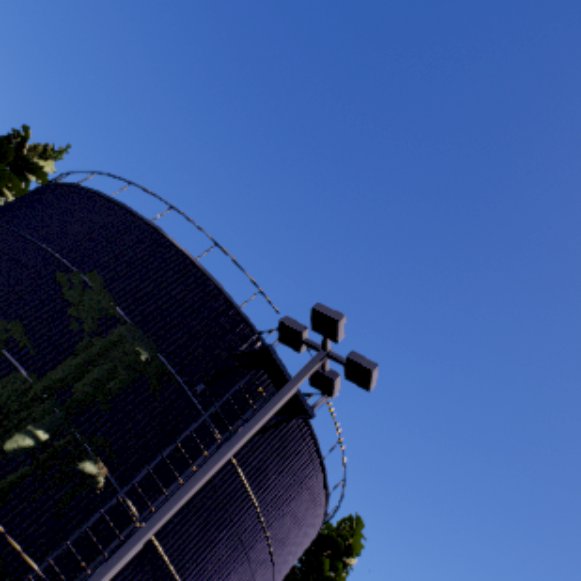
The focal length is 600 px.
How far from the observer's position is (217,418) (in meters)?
17.3

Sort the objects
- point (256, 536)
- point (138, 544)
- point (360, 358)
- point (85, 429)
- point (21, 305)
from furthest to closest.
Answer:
point (256, 536) > point (21, 305) > point (85, 429) > point (360, 358) > point (138, 544)

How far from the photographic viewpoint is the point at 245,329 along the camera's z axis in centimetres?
1856

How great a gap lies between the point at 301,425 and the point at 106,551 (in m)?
7.26

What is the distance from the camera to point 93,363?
52.0 feet

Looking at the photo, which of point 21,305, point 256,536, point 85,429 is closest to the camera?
point 85,429

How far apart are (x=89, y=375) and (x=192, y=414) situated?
3101 mm

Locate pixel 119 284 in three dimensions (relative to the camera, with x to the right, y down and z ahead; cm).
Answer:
(-514, -15, 1748)

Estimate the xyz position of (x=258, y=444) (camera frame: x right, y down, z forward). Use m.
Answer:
(-1.05, 4.65, 18.11)

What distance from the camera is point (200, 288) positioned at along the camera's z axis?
18.4 meters

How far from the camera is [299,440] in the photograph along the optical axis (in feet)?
63.7

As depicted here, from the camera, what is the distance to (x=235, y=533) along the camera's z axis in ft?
57.7

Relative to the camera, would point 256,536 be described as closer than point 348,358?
No

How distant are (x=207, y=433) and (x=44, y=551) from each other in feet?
16.7

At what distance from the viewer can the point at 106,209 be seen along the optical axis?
19.5m

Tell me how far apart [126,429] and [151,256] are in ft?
18.0

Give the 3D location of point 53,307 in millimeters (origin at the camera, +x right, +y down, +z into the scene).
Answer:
(-6709, 489, 16441)

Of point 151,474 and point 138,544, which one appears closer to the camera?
point 138,544

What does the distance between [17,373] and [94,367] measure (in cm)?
192

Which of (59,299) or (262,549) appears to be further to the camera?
(262,549)

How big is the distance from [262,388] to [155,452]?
3941 mm

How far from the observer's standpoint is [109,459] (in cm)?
1513

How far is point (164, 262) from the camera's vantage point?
725 inches
